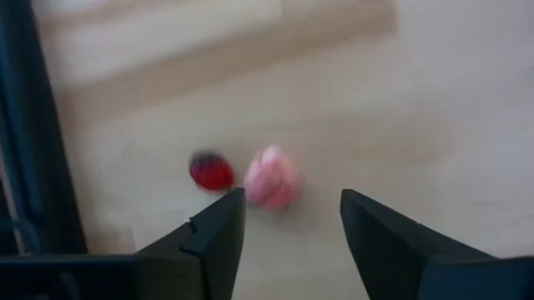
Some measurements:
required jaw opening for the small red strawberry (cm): 2.3
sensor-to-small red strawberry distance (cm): 14.5
